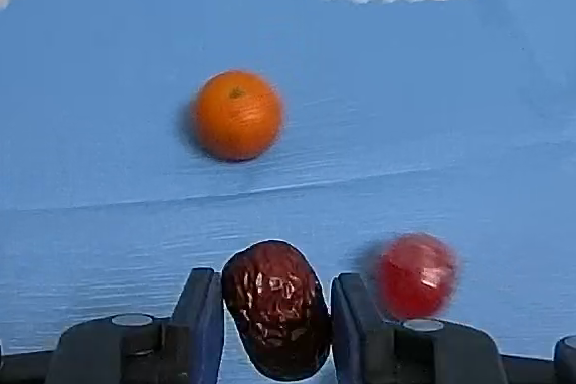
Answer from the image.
width of the wrinkled dark red date? Reply in plain English.
Answer:
In reality, the wrinkled dark red date is 1.8 cm wide.
How long does the wrinkled dark red date measure from end to end? Reply in plain English.
Answer:
In real life, the wrinkled dark red date is about 2.8 cm long.
In this image, which is closer: the wrinkled dark red date or the red fruit located at 416,263? Reply in plain English.
Answer:
Of the two, the wrinkled dark red date and the red fruit located at 416,263, the one nearest the camera is the wrinkled dark red date.
